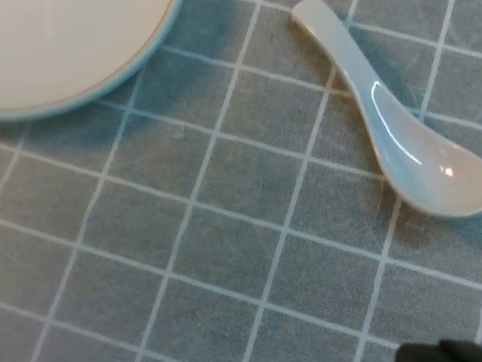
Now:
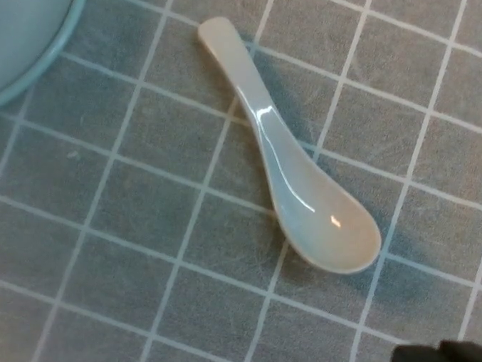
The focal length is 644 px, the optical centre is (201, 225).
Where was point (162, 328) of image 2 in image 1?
[273, 295]
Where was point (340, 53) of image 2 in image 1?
[436, 22]
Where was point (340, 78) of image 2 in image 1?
[438, 44]
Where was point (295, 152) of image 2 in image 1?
[400, 112]
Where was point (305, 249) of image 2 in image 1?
[416, 198]
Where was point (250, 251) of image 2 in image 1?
[359, 215]
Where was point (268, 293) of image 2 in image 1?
[381, 257]
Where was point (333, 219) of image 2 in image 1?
[444, 168]
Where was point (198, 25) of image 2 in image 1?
[291, 10]
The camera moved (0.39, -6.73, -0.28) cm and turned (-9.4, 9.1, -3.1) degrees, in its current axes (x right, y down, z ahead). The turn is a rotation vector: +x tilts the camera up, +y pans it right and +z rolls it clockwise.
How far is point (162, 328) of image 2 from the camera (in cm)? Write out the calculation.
Same point in image 1: (273, 295)
Lens distortion: small
Corrected for the turn = (273, 295) rotated by (9.4, -9.1, 3.1) degrees = (169, 190)
Parallax in y = 190 − 328 = -138 px
Pixels from centre = 190 − 225 = -35 px
Depth = (focal length × move down − pixels from centre × move ahead) ÷ parallax = (644 × (-6.73) − (-35) × (-0.28)) ÷ (-138) = (-4334.12 − 9.8) ÷ (-138) = -4343.92 ÷ (-138) = 31.5 cm
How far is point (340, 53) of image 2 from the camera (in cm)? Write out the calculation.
Same point in image 1: (436, 22)
Lens distortion: small
Corrected for the turn = (436, 22) rotated by (9.4, -9.1, 3.1) degrees = (350, -78)
Parallax in y = -78 − 53 = -131 px
Pixels from centre = -78 − 225 = -303 px
Depth = (focal length × move down − pixels from centre × move ahead) ÷ parallax = (644 × (-6.73) − (-303) × (-0.28)) ÷ (-131) = (-4334.12 − 84.84) ÷ (-131) = -4418.96 ÷ (-131) = 33.7 cm
